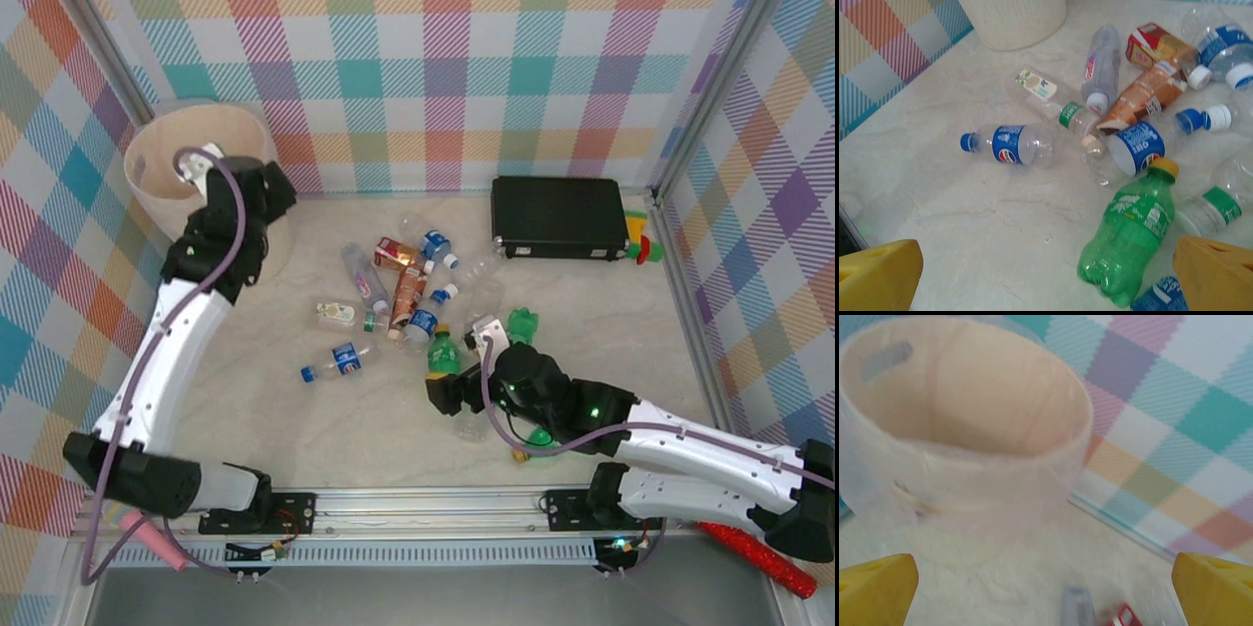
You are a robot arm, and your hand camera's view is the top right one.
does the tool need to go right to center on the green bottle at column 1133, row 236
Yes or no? yes
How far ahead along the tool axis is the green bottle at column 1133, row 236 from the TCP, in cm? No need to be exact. The green bottle at column 1133, row 236: 11 cm.
